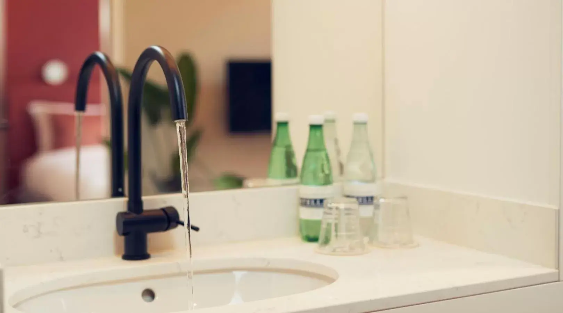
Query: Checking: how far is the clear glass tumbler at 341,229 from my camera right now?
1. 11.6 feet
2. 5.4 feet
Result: 2
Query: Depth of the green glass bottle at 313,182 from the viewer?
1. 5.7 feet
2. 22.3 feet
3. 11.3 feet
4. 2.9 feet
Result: 1
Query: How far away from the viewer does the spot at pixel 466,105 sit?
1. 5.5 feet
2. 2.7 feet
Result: 1
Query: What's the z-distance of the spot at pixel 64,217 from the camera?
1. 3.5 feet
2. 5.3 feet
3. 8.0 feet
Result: 2
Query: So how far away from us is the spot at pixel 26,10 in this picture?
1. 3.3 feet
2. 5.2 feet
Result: 2
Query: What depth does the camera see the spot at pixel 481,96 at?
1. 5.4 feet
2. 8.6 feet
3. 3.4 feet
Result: 1
